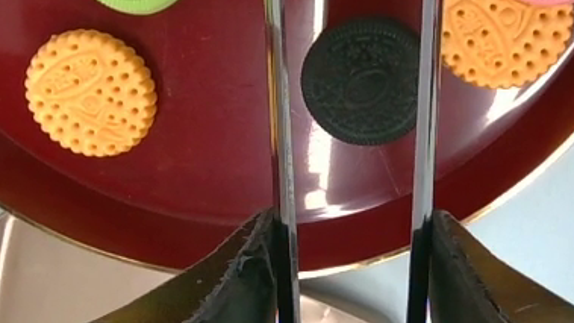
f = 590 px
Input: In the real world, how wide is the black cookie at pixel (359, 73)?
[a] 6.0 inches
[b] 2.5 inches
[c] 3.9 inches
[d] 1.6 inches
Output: [d]
